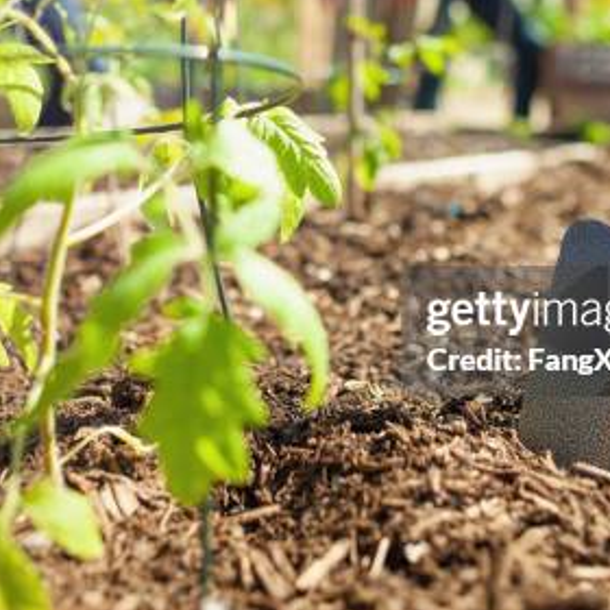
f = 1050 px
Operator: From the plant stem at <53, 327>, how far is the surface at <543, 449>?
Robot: 0.206 m
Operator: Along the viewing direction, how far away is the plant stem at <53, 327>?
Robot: 0.358 m
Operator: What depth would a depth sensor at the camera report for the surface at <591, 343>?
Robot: 0.435 m
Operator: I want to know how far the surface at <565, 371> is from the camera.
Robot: 0.434 m
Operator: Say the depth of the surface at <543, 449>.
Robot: 0.427 m
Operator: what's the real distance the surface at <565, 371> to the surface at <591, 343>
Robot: 0.016 m
